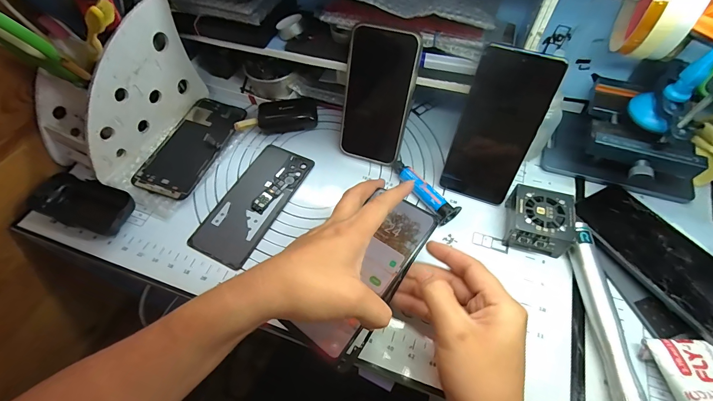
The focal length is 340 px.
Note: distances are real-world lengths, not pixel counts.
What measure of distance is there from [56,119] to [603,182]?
630 mm

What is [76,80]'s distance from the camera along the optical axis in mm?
336

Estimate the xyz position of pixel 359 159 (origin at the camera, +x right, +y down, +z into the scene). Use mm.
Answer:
(4, -51, 425)

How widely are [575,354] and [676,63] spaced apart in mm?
301

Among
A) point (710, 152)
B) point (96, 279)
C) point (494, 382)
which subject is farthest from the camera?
point (96, 279)

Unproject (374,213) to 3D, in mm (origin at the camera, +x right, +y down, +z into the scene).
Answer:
(14, 11, 279)

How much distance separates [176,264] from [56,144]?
216 millimetres

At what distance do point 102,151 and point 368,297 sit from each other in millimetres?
344

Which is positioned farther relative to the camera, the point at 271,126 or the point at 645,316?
the point at 271,126

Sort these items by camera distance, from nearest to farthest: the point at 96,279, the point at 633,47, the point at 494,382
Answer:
the point at 494,382 < the point at 633,47 < the point at 96,279

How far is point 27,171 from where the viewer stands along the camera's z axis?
37.9 centimetres

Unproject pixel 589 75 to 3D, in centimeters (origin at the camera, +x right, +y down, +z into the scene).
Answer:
(27.4, -14.7, 39.9)

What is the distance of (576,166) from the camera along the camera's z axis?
15.81 inches

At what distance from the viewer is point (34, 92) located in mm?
363

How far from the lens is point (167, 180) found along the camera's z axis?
397 mm

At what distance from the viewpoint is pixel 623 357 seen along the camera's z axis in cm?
28.1

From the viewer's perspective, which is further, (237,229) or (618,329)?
(237,229)

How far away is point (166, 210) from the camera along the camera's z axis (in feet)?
1.263

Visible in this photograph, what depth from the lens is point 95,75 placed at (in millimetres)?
337

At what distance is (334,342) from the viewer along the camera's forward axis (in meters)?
0.273

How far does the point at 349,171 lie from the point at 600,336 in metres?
0.295

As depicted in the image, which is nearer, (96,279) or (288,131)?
(288,131)

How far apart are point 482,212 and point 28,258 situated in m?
0.537
